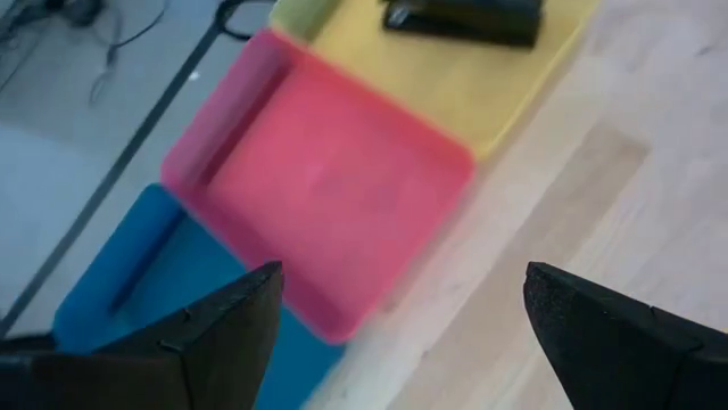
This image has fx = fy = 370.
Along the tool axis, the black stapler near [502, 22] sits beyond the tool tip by 27.1cm.
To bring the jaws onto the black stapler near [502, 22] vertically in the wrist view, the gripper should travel 10.1cm up.
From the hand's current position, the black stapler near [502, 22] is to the right.
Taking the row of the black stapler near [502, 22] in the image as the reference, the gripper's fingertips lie below it.
